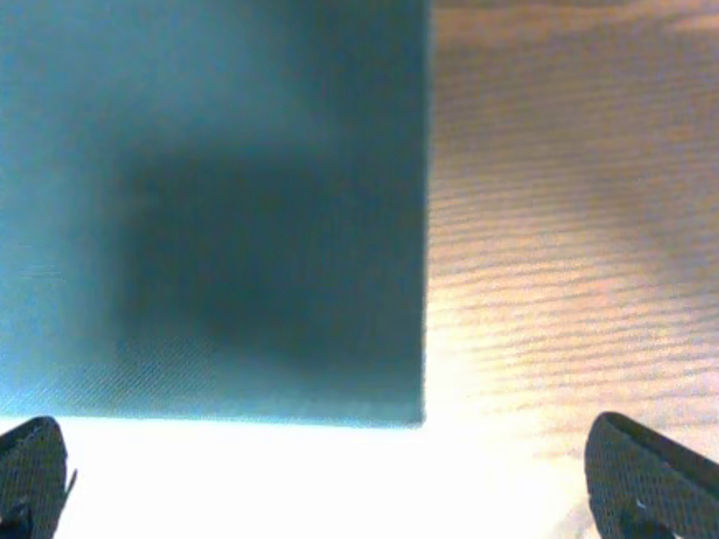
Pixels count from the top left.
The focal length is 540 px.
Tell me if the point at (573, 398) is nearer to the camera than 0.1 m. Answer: Nope.
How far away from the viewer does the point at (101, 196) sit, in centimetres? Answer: 12.1
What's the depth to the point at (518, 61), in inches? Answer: 8.7
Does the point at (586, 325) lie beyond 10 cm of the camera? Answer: Yep.
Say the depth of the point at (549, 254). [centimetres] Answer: 22.4
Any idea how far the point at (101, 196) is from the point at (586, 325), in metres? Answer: 0.190
